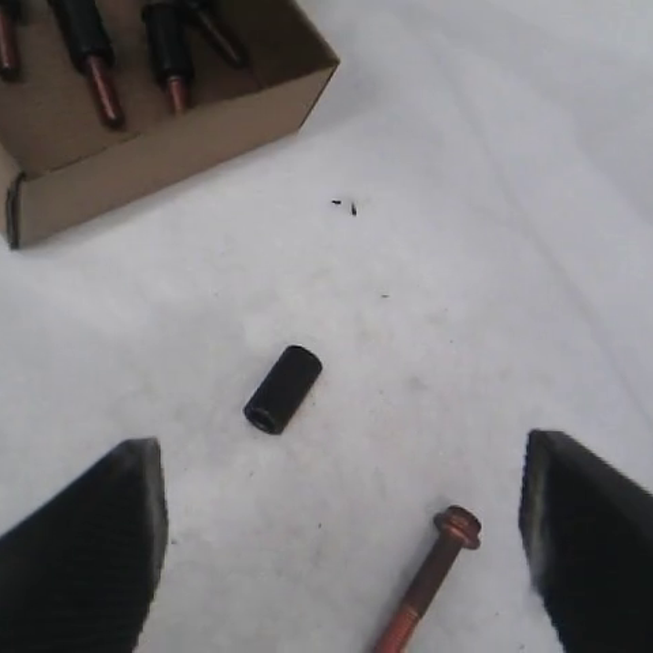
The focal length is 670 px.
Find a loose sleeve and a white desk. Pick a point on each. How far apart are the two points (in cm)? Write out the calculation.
Loose sleeve: pixel (283, 389), depth ≈ 25.6 cm
White desk: pixel (581, 206), depth ≈ 38.1 cm
Gap across the image ≈ 18.1 cm
Depth gap = 38.1 - 25.6 = 12.5 cm
Distance = sqrt(gap across the image^2 + depth gap^2) = sqrt(18.1^2 + 12.5^2) = 22.0 cm
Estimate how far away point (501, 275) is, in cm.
33.8
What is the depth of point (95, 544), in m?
0.090
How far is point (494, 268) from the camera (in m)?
0.338
